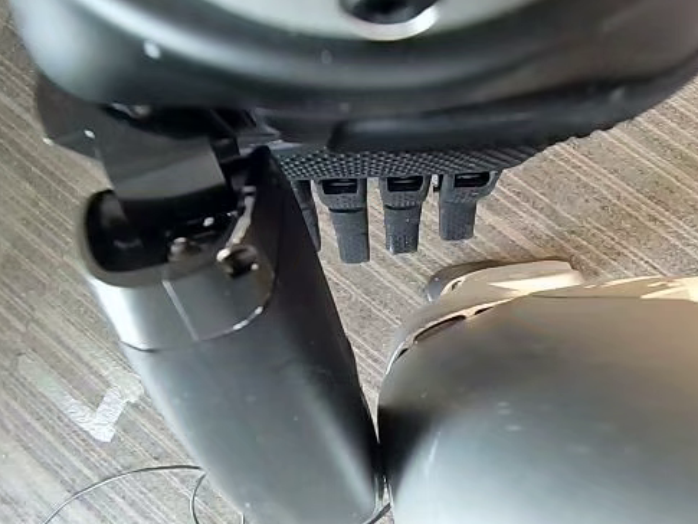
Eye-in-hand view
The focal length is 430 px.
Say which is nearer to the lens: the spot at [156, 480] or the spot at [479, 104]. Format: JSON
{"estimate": "spot at [479, 104]"}

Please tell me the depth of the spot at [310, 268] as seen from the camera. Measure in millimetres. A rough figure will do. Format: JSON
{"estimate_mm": 71}

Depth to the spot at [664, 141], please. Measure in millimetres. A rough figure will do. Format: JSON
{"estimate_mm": 525}

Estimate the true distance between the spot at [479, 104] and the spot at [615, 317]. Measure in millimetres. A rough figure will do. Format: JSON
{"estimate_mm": 58}

